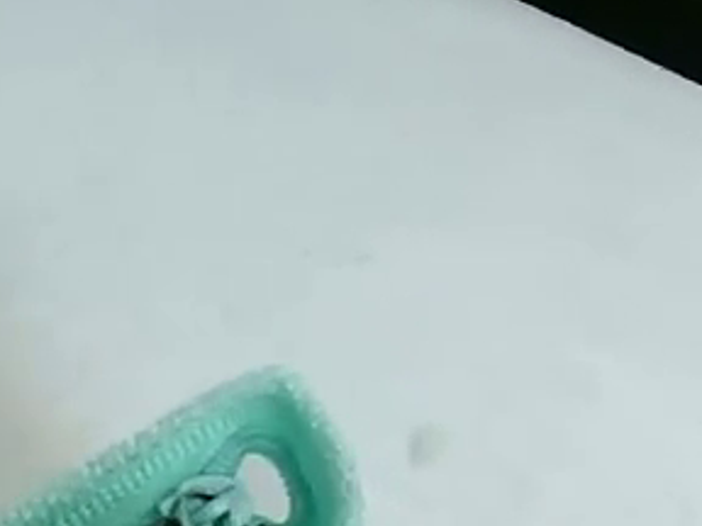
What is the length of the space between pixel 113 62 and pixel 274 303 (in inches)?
3.82

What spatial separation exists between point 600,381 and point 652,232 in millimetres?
57

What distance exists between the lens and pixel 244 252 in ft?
1.140

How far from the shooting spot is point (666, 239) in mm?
379

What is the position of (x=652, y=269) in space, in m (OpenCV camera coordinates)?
(0.099, 0.003, 0.374)

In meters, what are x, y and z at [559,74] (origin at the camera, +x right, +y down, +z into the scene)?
(0.071, -0.064, 0.396)

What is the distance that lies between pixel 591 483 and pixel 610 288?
0.066 m

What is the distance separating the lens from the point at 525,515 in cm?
33.4

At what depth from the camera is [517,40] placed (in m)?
0.398

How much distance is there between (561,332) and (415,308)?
0.158 ft

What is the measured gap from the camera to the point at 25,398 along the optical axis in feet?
1.038

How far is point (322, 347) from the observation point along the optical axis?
34.0 cm

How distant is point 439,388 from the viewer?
0.343 m

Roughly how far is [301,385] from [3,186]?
0.112m

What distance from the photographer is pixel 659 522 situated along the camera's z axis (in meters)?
0.342

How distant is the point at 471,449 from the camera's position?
338mm

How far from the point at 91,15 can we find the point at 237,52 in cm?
5.0

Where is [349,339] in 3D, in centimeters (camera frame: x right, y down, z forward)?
(0.0, 2.4, 34.3)
